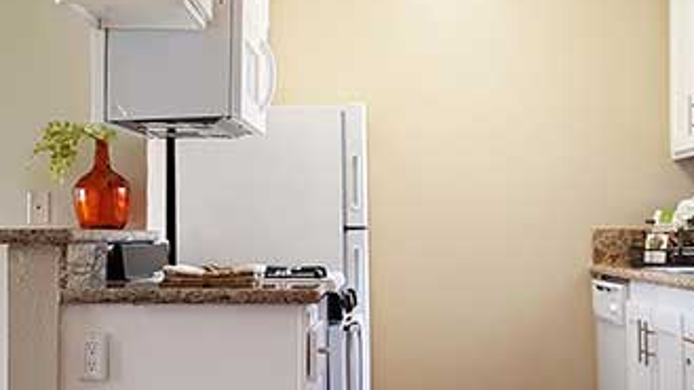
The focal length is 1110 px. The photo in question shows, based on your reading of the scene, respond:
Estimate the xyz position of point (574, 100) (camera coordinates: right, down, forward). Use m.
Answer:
(0.98, -0.41, 4.76)

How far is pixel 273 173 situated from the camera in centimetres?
413

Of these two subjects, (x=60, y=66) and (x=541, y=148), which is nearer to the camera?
(x=60, y=66)

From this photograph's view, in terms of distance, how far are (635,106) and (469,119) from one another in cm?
72

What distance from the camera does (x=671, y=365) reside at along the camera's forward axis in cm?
350

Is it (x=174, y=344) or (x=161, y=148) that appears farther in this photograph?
(x=161, y=148)

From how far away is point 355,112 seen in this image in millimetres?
4159

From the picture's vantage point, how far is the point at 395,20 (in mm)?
4805

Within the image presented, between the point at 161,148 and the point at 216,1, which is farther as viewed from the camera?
the point at 161,148

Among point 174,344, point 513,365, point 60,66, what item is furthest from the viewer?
point 513,365

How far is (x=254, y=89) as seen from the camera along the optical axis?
3253mm

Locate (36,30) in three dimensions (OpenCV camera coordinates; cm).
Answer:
(-108, -57, 389)

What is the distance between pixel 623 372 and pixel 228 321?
6.91 feet

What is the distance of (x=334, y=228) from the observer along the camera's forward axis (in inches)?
162

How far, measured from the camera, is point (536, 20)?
188 inches

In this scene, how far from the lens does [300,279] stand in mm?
3338

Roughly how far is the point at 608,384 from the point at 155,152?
2032 mm

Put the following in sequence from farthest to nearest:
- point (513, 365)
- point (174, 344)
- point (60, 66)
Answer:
1. point (513, 365)
2. point (60, 66)
3. point (174, 344)

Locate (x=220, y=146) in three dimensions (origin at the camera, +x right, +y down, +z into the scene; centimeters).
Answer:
(-47, -18, 410)

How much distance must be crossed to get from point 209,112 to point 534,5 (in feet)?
7.36

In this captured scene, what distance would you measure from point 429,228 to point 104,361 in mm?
2349

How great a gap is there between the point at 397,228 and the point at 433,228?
0.51 ft

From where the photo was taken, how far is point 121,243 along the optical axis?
2.87 m
